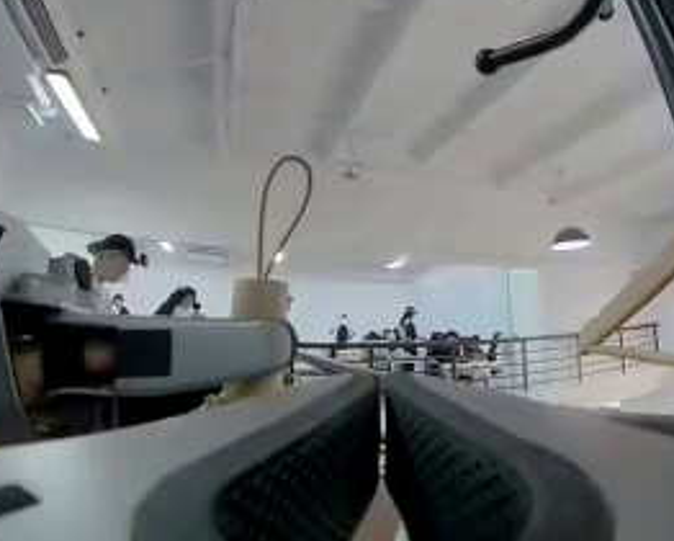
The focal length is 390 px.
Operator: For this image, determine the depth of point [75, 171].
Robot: Approximately 4.21 meters.
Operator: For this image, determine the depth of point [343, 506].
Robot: Approximately 0.10 meters.
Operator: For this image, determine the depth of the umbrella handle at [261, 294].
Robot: Approximately 0.20 meters.
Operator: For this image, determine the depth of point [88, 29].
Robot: Approximately 2.65 meters.
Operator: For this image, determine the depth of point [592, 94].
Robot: Approximately 3.28 meters.
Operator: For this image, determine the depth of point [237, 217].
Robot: Approximately 4.80 meters.
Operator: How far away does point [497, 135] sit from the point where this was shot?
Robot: Approximately 4.20 meters.
